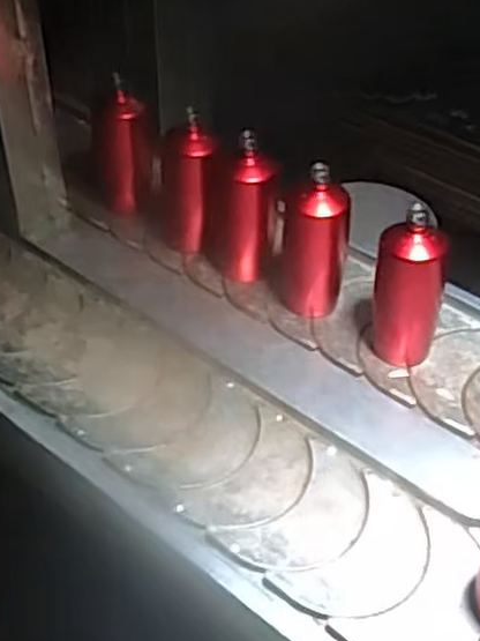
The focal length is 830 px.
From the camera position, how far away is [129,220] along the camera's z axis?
122.2cm

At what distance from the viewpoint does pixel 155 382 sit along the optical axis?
988mm

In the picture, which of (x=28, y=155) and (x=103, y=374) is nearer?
(x=103, y=374)

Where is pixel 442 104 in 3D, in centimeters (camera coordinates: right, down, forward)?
(52.7, -56.0, 211.7)

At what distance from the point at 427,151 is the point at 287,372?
135.3 cm

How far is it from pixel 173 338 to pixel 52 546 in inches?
23.56

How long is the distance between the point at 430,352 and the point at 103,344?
0.408m

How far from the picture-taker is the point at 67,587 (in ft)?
4.705

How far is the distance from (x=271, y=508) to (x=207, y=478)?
0.250ft

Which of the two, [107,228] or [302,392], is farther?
[107,228]

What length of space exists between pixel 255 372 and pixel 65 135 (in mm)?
483

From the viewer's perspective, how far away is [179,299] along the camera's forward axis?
109.4cm

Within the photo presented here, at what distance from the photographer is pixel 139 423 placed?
3.089ft

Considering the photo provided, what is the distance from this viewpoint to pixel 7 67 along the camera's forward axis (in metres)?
1.032

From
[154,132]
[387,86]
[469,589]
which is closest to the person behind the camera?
[469,589]

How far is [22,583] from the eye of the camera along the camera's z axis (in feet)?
4.767

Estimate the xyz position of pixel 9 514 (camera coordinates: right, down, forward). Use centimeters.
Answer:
(-39.6, 33.5, 146.1)

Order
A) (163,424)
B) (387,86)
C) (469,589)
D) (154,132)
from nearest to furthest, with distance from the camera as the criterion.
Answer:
1. (469,589)
2. (163,424)
3. (154,132)
4. (387,86)

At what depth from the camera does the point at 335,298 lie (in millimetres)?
1068

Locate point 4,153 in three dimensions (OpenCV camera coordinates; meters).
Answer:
(-0.302, -0.216, 1.085)

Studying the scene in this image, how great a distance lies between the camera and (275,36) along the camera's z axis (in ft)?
7.516

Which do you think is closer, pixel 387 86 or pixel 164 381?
pixel 164 381

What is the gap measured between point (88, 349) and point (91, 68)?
1.388 feet
